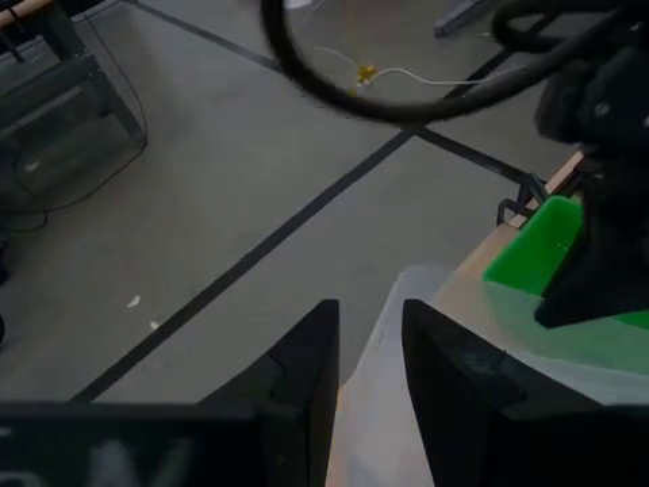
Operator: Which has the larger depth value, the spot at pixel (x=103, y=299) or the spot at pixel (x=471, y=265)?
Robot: the spot at pixel (x=103, y=299)
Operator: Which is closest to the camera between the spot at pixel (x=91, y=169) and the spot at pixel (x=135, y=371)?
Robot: the spot at pixel (x=135, y=371)
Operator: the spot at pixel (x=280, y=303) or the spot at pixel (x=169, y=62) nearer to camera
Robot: the spot at pixel (x=280, y=303)
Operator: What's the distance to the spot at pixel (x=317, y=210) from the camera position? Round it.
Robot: ~6 ft
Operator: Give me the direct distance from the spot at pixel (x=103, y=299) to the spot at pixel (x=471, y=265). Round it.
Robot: ~6 ft
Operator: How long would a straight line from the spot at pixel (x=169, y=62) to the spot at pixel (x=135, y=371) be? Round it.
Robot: ~8 ft
